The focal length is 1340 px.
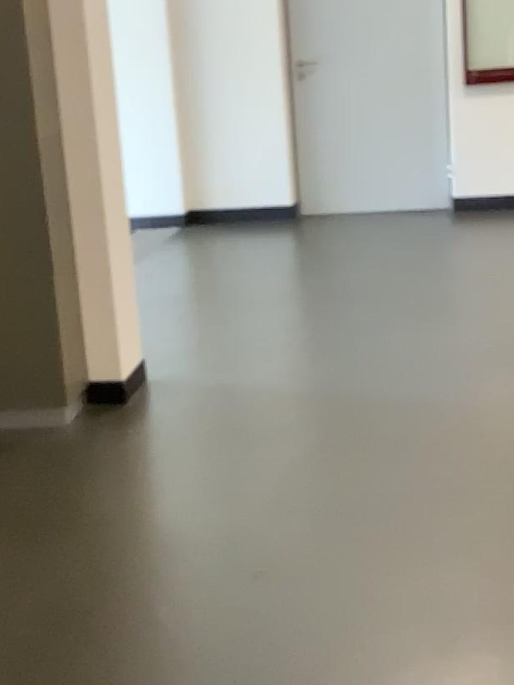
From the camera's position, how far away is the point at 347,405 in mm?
4996

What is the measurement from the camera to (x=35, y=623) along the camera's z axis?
347 centimetres

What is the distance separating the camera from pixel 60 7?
4.81 meters

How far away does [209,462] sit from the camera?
4.54 metres

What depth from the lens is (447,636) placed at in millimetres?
3288
